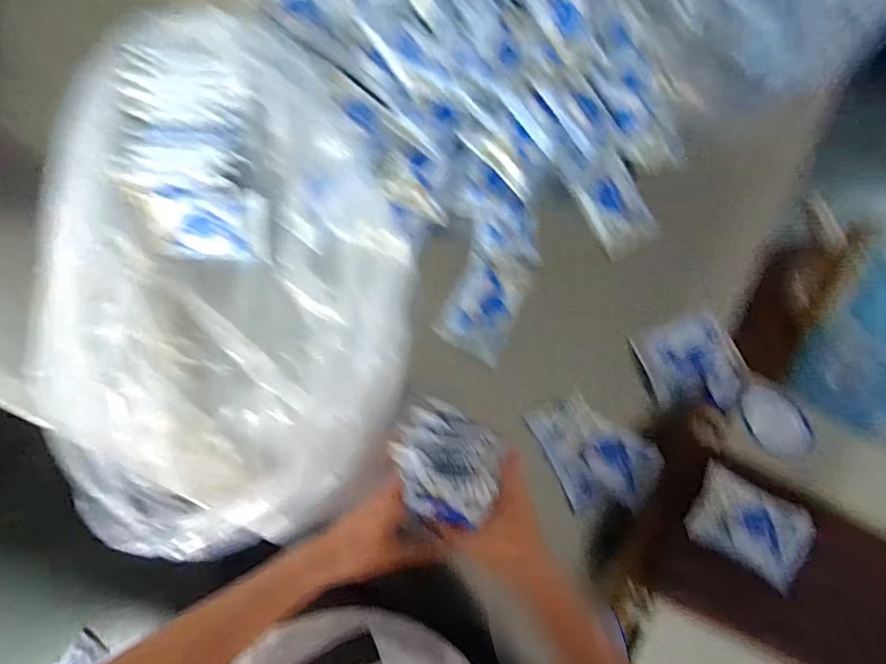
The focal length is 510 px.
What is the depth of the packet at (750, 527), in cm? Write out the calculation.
Endpoints: (699, 493), (808, 557)
Real size ≈ 15.4 cm
Size in pixels = √((808 − 699)² + (557 − 493)²) = 126 px
Depth = focal length × real size ÷ size in pixels = 510 × 15.4 ÷ 126 = 62.3 cm
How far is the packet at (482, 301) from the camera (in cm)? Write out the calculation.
Endpoints: (512, 260), (465, 353)
Real size ≈ 13.9 cm
Size in pixels = √((512 − 465)² + (353 − 260)²) = 104 px
Depth = focal length × real size ÷ size in pixels = 510 × 13.9 ÷ 104 = 68.2 cm
